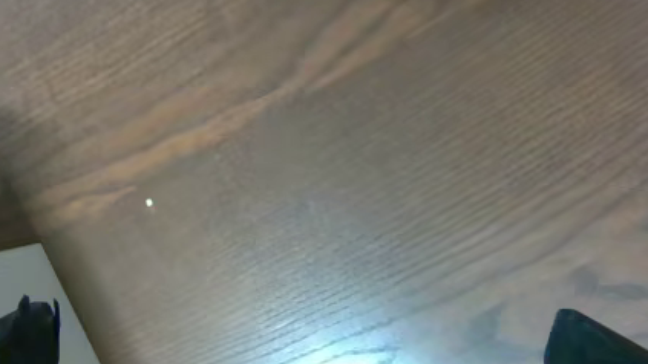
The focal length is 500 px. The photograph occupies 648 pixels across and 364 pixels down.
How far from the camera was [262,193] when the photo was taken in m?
0.341

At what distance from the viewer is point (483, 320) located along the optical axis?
0.328 m

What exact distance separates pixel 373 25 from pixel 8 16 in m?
0.273

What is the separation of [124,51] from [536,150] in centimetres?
29.0

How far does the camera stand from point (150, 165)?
34.9 cm

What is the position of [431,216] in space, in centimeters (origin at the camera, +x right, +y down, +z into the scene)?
(7.0, 2.2, 33.0)

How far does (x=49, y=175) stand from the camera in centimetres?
35.8

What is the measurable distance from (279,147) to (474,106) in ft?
0.429

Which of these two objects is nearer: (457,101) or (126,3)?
(457,101)

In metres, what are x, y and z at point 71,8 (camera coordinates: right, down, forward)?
(-0.187, -0.128, 0.353)

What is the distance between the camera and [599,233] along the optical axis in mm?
319

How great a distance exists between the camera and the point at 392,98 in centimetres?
33.0

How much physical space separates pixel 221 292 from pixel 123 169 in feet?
0.373

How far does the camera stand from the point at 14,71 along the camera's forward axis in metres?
0.359

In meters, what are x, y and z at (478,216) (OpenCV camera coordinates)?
(0.099, 0.022, 0.326)

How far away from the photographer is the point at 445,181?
32.8cm

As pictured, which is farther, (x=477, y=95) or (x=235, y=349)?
(x=235, y=349)

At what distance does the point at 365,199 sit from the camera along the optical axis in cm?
33.4

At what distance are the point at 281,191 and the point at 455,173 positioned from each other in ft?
0.381

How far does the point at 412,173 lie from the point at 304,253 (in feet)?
0.296
